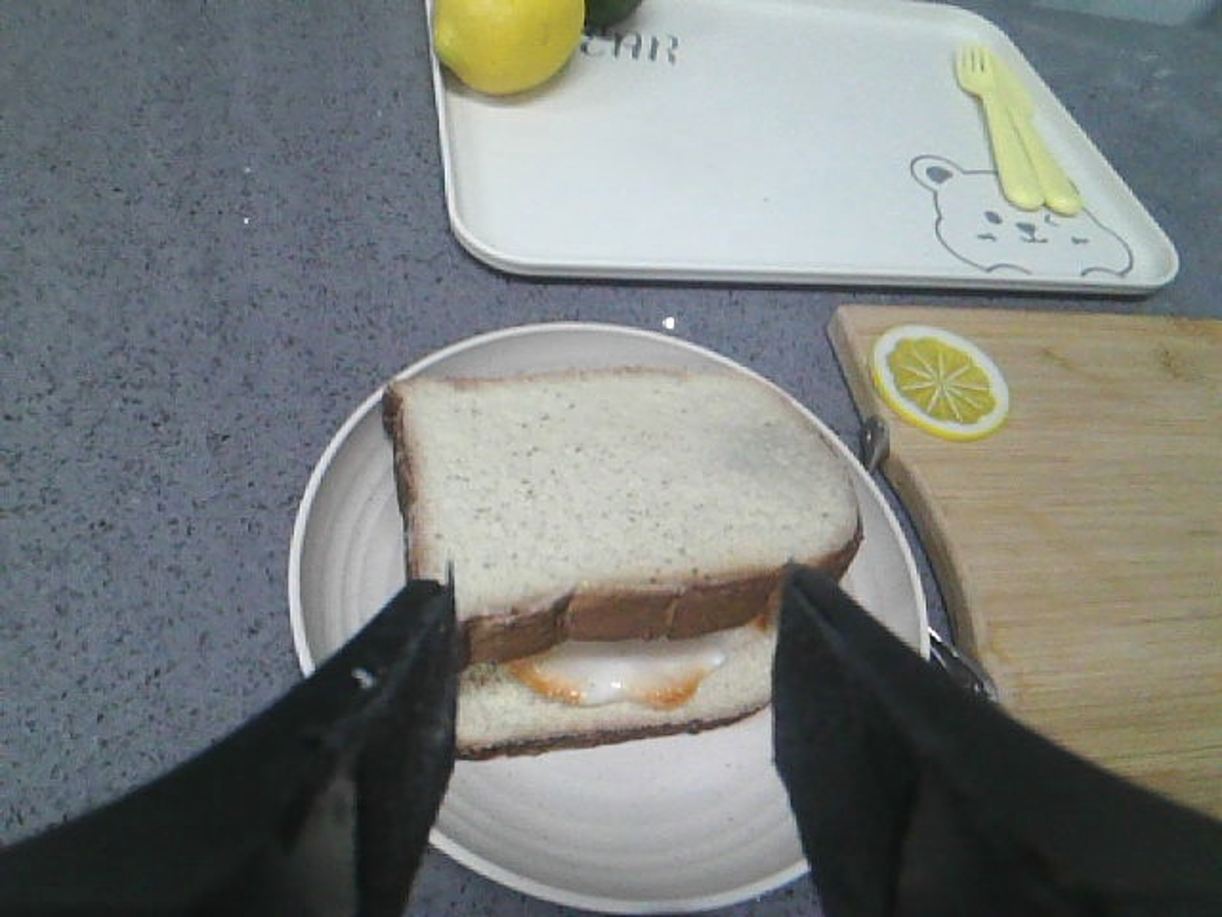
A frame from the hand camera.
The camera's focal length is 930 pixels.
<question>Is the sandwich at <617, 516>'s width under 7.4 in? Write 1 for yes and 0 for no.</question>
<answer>1</answer>
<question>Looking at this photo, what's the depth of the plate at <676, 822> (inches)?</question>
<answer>10.5</answer>
